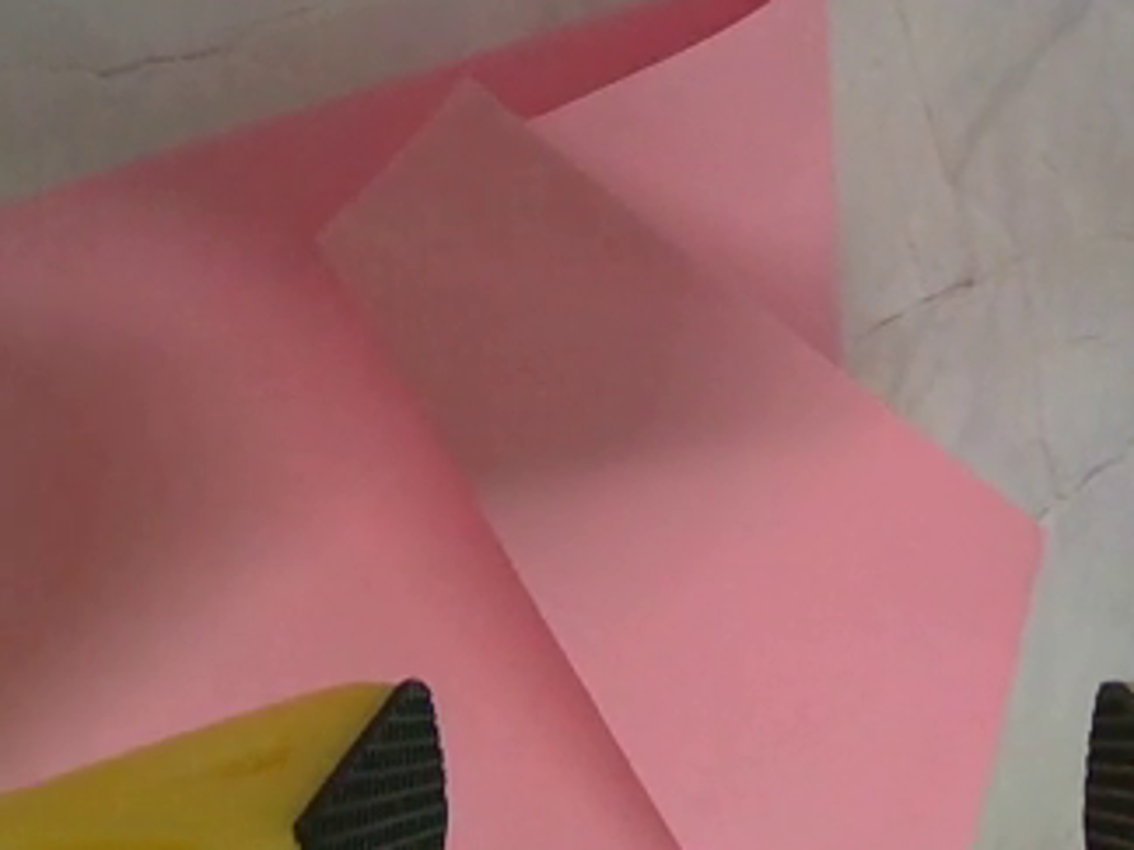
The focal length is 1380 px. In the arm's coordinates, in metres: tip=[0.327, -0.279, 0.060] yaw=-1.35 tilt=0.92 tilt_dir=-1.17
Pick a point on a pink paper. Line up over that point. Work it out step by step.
Pink paper: at (183, 505)
Going straight down, the gripper lands at: (388, 562)
Gap right in the picture ~ -0.017 m
Gap up in the picture ~ 0.013 m
Picture right, in the arm's axes = (cos(yaw), sin(yaw)) = (cos(-1.35), sin(-1.35)) = (0.219, -0.976)
Picture up, in the arm's axes = (-sin(yaw), cos(yaw)) = (0.976, 0.219)
Move = gap right * picture right + gap up * picture up = -0.017 * (0.219, -0.976) + 0.013 * (0.976, 0.219) = (0.009, 0.019) m
Target = tip + move = (0.327, -0.279) + (0.009, 0.019) = (0.336, -0.260) m
Distance to move = sqrt(0.009**2 + 0.019**2) = 0.021 m
Lined up before the move (within 0.02 m)? 0.021 >= 0.02, so no
